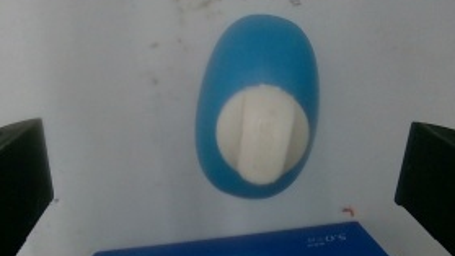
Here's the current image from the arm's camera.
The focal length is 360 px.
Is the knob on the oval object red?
No, it's white.
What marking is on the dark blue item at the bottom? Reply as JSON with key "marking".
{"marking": "small pale printed text, upside down"}
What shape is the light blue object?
A rounded, elongated oval.
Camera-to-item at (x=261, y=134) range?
roughly 4.6 inches
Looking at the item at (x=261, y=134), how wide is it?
roughly 1.3 inches
